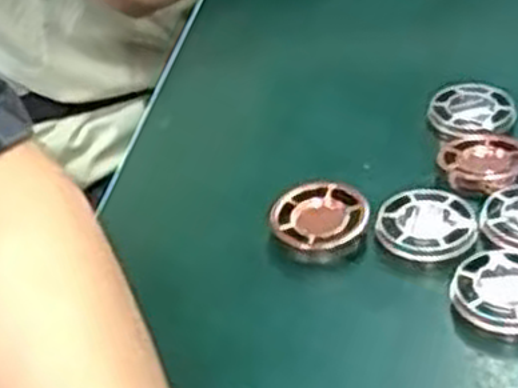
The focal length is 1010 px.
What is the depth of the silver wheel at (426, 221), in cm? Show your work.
Edge pixels: (373, 226), (477, 226)
Physical size ~ 4.2 cm
Size in pixels = 477 - 373 = 104 px
Distance from the camera = focal length * physical size / size in pixels = 1010 * 4.2 / 104 = 40.8 cm
